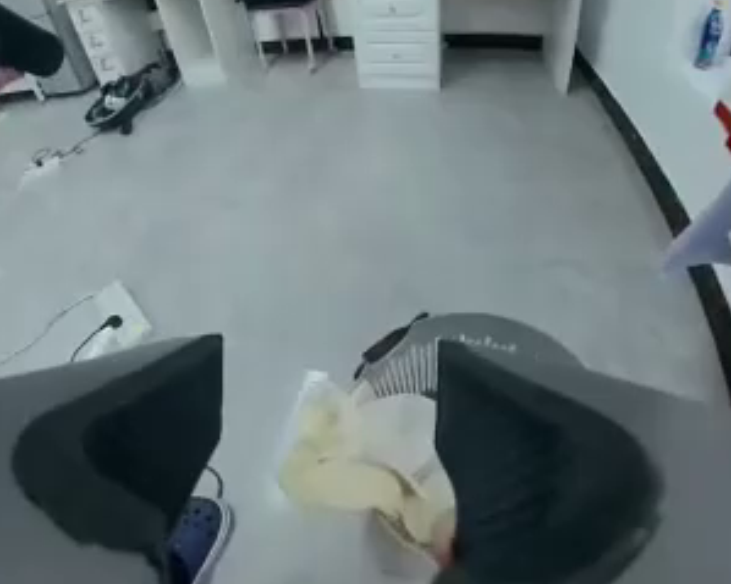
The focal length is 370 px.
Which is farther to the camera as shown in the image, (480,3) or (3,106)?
(3,106)

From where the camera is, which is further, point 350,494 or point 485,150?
point 485,150

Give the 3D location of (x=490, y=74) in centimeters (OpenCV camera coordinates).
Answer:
(65.9, -104.5, 159.0)

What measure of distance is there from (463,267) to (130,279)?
0.959m

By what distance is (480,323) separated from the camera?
576 mm

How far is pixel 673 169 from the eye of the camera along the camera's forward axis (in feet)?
3.028

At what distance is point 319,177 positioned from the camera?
1230 millimetres

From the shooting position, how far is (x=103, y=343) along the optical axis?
89.1cm

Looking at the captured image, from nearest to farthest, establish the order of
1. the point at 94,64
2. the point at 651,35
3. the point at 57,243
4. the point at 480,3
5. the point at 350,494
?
the point at 350,494, the point at 651,35, the point at 57,243, the point at 480,3, the point at 94,64

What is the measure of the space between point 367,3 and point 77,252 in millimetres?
1529

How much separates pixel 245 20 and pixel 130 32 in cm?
83.0

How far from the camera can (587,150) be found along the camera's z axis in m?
1.205

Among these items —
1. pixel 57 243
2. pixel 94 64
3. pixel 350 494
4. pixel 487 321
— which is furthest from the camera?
pixel 94 64

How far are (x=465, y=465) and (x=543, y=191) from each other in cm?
120.0

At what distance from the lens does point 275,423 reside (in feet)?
2.573

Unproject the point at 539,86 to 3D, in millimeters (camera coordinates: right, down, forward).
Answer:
(861, -917, 1496)

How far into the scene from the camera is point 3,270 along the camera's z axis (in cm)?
104.5

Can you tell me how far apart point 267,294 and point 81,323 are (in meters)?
0.558

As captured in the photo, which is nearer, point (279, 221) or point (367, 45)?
point (279, 221)

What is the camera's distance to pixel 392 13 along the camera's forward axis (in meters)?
1.254

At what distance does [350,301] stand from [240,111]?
1.228 metres

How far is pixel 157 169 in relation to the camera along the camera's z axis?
4.392 ft

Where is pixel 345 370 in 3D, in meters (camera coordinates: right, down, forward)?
(-0.041, 0.172, 0.842)
